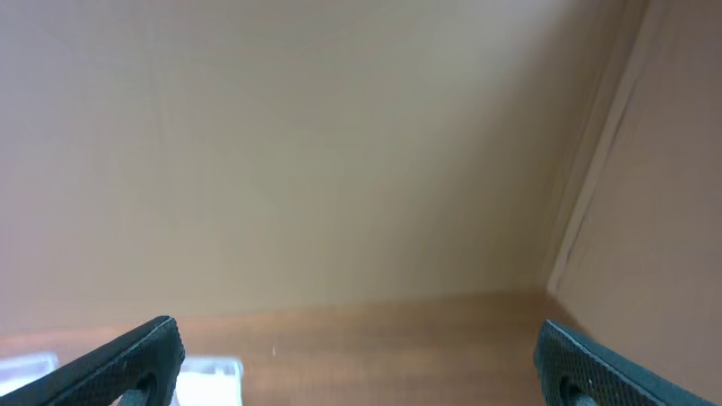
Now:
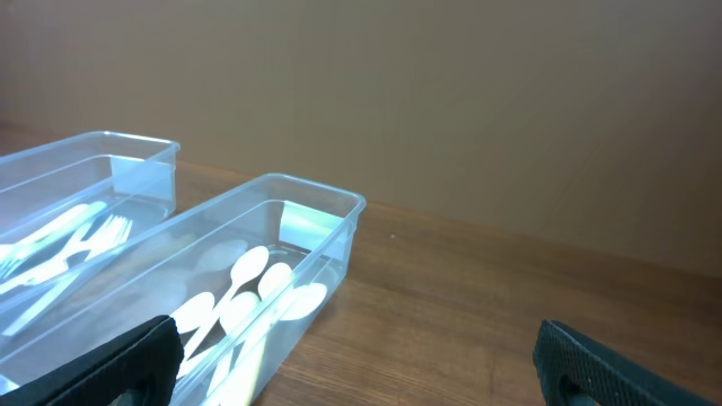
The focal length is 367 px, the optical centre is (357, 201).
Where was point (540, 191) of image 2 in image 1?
[374, 272]
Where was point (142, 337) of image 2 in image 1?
on the gripper
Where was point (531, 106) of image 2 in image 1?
[349, 223]
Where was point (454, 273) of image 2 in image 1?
[325, 372]
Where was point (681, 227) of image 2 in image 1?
[468, 269]
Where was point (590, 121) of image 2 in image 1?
[391, 223]
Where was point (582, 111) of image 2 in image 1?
[384, 218]
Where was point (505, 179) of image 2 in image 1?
[347, 272]
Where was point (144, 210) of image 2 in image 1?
out of view
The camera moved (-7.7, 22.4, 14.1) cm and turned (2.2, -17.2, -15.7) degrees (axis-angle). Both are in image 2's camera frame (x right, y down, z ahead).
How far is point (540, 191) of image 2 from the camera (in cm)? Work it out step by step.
Same point in image 1: (374, 272)
Lens distortion: small
With the camera's turn undone = (374, 272) rotated by (-2.2, 17.2, 15.7) degrees = (465, 309)
Shift in y = 309 - 191 = 118 px
Pixels from centre = 309 - 201 = 108 px
Depth = (focal length · move down - pixels from centre · move ahead) / shift = (367 · 22.4 - 108 · 14.1) / 118 = (8220.8 - 1522.8) / 118 = 6698 / 118 = 56.8 cm
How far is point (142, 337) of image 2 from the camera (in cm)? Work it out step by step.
Same point in image 1: it moves with the camera, so can't triangulate
Estimated depth ≈ 7.9 cm
